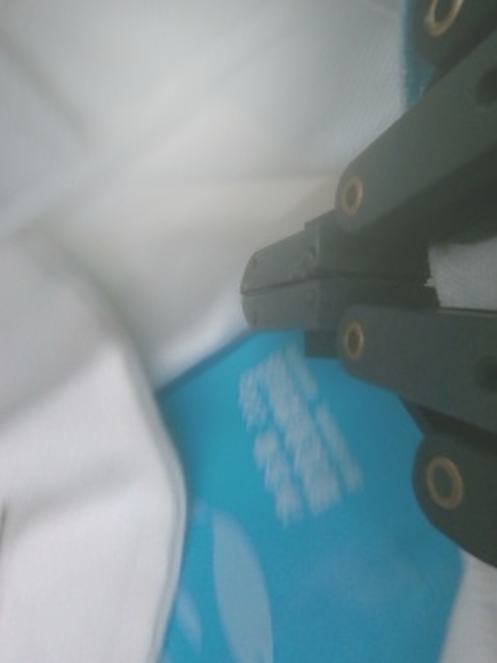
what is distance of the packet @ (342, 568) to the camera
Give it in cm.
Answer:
8.1
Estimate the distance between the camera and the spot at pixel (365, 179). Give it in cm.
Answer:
6.7
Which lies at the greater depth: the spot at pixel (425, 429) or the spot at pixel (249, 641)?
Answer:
spot at pixel (249, 641)
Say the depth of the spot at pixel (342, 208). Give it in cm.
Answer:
7.2
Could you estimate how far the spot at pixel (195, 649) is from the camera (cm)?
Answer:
9.2
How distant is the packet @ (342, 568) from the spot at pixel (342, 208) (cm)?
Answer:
6.4
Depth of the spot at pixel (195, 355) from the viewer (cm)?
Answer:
10.5
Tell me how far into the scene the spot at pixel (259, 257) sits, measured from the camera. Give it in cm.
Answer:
9.5
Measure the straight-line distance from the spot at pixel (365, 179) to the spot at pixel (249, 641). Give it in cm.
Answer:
8.7
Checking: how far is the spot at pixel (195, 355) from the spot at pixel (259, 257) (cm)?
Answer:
2.7
